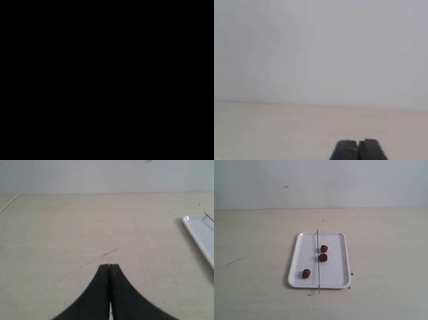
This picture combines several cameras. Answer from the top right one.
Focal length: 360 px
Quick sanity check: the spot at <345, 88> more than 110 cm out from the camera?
nope

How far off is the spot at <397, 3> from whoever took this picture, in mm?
609 mm.

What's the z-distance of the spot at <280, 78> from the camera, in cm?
70.5 cm, roughly.

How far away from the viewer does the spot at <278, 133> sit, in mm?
Approximately 617 mm.

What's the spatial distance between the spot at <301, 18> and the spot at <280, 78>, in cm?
It comes to 13.2 cm.

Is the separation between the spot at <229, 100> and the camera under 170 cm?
yep

